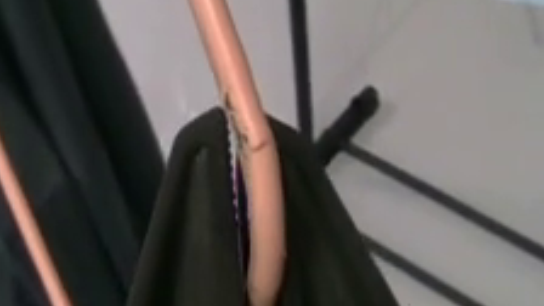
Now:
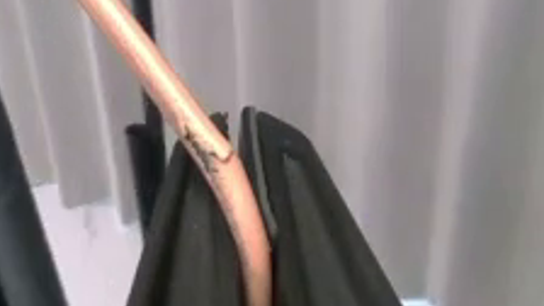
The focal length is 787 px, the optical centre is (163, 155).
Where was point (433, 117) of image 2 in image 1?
out of view
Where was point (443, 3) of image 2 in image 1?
out of view
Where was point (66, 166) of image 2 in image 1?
out of view
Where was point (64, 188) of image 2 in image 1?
out of view
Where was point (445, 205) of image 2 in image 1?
out of view
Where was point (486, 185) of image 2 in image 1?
out of view
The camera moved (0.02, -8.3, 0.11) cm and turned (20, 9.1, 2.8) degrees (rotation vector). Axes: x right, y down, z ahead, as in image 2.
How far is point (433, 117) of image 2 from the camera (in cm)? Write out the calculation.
Same point in image 1: out of view, so can't triangulate
Estimated depth ≈ 135.2 cm
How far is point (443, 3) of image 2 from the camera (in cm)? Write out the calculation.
Same point in image 1: out of view, so can't triangulate
Estimated depth ≈ 122.3 cm
